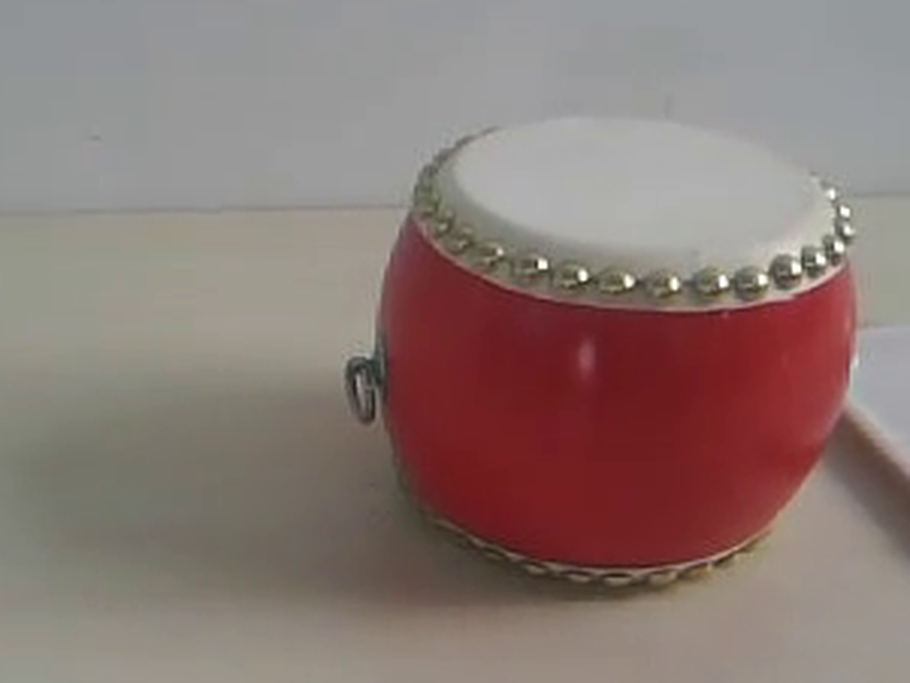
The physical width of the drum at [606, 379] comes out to 134 mm.
